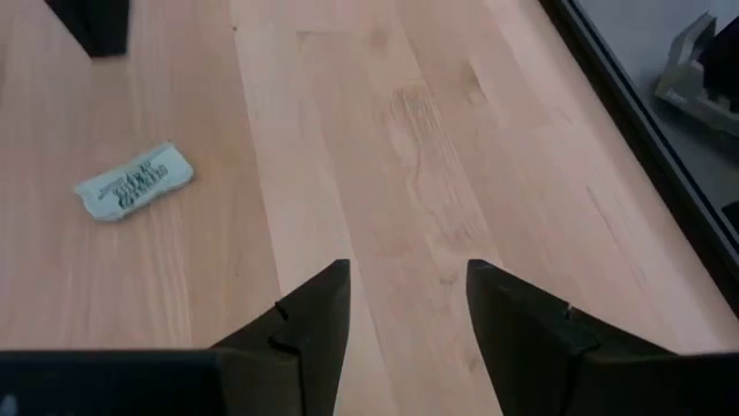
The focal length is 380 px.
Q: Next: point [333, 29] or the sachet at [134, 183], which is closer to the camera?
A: the sachet at [134, 183]
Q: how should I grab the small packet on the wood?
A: pinch gently across its narrow side, don't squeeze hard
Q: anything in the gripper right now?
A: No, the jaws are apart with nothing between them.
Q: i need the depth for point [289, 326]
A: about 0.066 m
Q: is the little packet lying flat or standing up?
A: lying flat
